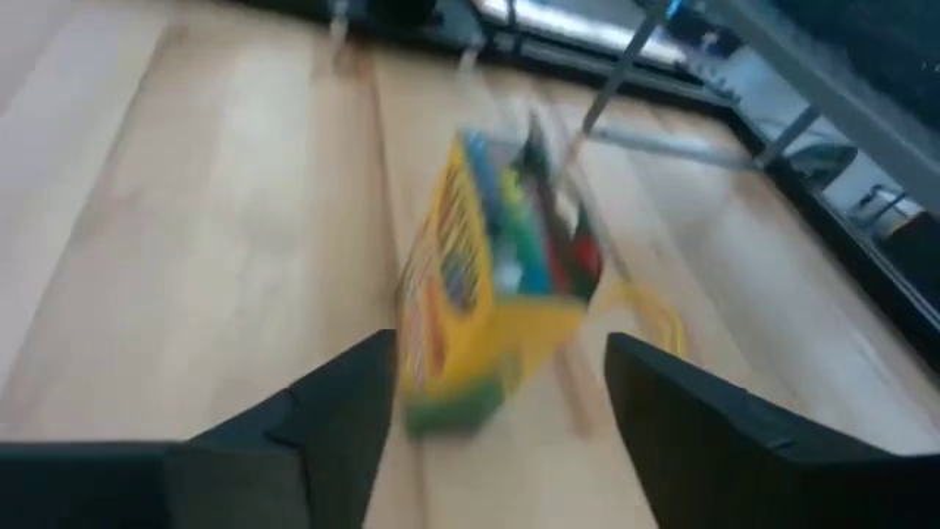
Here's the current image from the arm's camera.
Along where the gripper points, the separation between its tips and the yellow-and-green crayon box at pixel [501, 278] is 1.8 centimeters.
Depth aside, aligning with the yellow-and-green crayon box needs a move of 0.1 centimeters to the left and 1.0 centimeters up.
